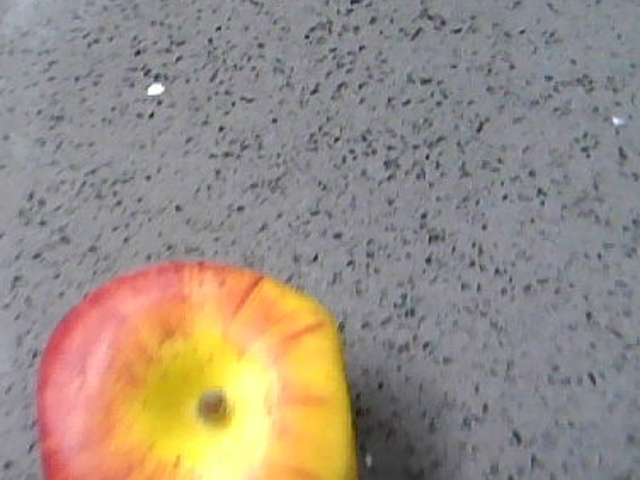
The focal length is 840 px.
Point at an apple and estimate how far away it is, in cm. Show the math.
Pixel: (196, 424)
Opposite edges: (38, 425), (353, 425)
Size in the image = 353 - 38 = 315 px
Actual size: about 5.9 cm
Distance from the camera = focal length * actual size / size in the image = 840 * 5.9 / 315 = 15.7 cm
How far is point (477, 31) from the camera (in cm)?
25.8
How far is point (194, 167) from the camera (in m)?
0.241
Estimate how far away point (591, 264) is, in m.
0.235
